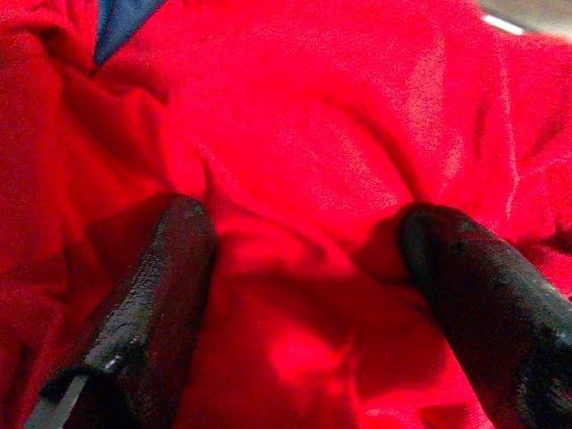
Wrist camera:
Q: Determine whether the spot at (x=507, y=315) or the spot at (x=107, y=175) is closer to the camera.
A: The spot at (x=507, y=315).
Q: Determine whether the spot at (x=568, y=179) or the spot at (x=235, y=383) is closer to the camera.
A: The spot at (x=235, y=383).
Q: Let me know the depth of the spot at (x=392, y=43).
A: 0.099m.
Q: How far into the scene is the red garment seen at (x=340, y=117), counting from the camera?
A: 0.099m.
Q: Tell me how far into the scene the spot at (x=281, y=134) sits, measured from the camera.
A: 0.096m.
